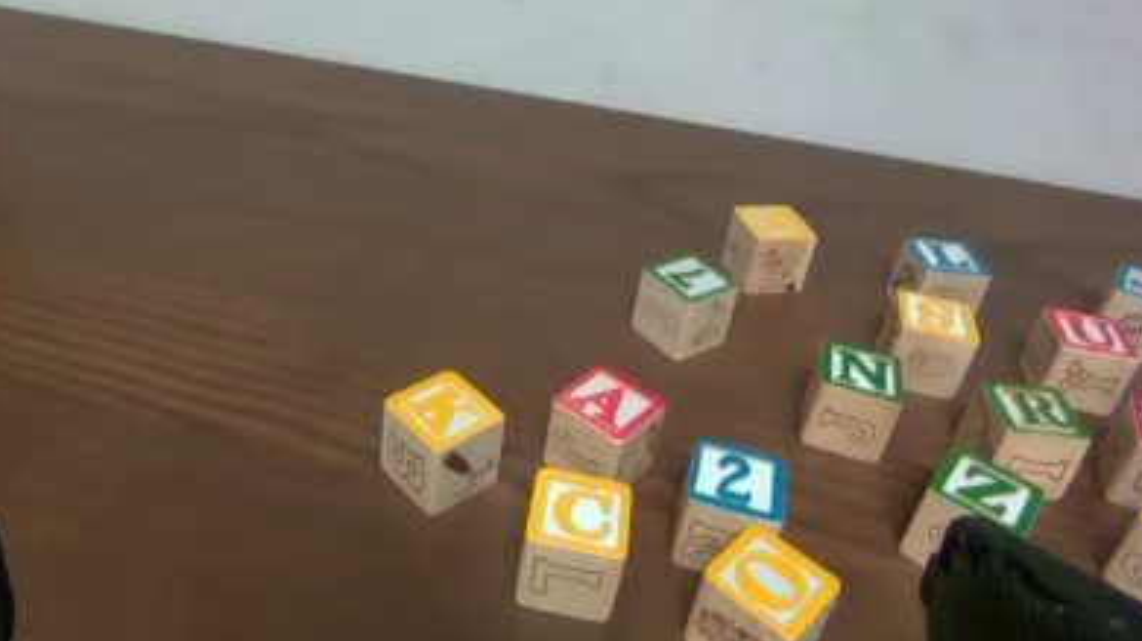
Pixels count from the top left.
(1) If you swept your eyes up from the bottom edge of the picture, which of the block located at <768, 589> or the yellow-faced cube located at <768, 250> would you come to first?
(1) the block
(2) the yellow-faced cube
Solution: 1
(2) Turn the image a quarter turn counterclockwise. Which of the yellow-faced cube located at <768, 250> or the block located at <768, 589> would then be further left?
(1) the yellow-faced cube
(2) the block
Solution: 1
(3) Moving the yellow-faced cube located at <768, 250> away from the photo's centre by pulling: which side is the puller on, right or left?
(1) right
(2) left
Solution: 1
